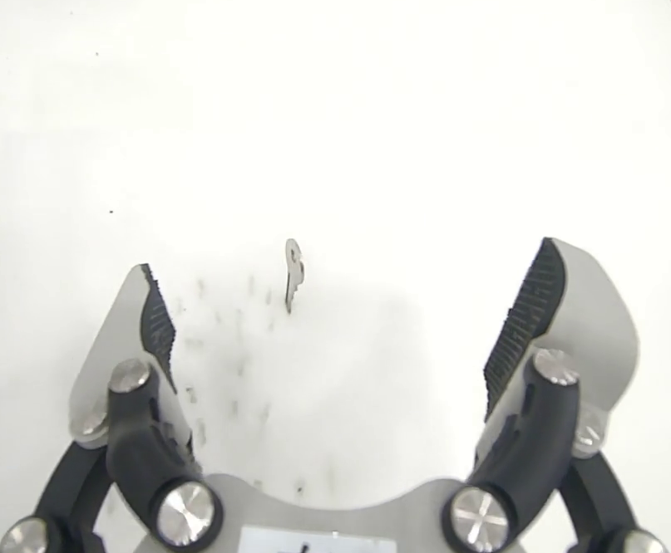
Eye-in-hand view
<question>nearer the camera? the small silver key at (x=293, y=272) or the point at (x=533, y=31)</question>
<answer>the small silver key at (x=293, y=272)</answer>
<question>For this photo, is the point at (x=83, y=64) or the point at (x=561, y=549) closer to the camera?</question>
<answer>the point at (x=83, y=64)</answer>
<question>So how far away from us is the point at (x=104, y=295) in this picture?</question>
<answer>0.161m</answer>
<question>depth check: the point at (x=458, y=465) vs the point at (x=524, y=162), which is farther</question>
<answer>the point at (x=524, y=162)</answer>
